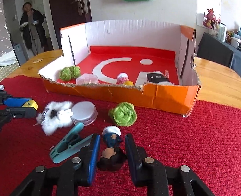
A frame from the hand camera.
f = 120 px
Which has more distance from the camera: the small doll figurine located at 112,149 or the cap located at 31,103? The cap, it's more distant.
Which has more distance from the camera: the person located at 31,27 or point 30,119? The person located at 31,27, it's more distant.
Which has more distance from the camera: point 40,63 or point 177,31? Point 40,63, it's more distant.
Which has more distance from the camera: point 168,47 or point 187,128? Point 168,47, it's more distant.
